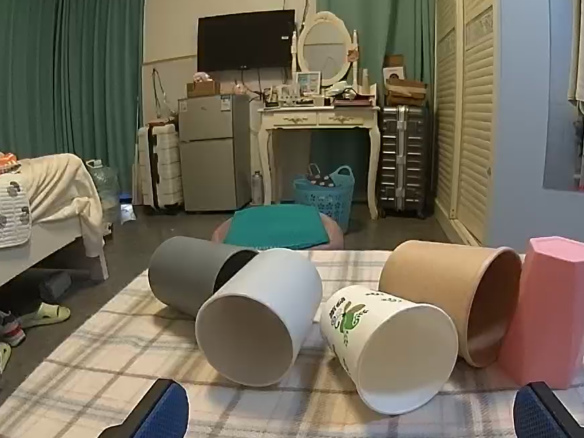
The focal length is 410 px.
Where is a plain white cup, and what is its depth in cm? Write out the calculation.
Position in the image: (251, 328)
Edges: (229, 279), (298, 351)
Apparent size = sqrt((298 - 229)^2 + (351 - 279)^2) = 100 px
True size: about 6.4 cm
Distance = focal length * true size / apparent size = 410 * 6.4 / 100 = 26.2 cm
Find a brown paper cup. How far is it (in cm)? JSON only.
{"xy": [473, 285], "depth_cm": 25.3}
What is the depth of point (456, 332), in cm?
24.8
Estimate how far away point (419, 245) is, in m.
0.317
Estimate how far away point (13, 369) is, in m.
0.970
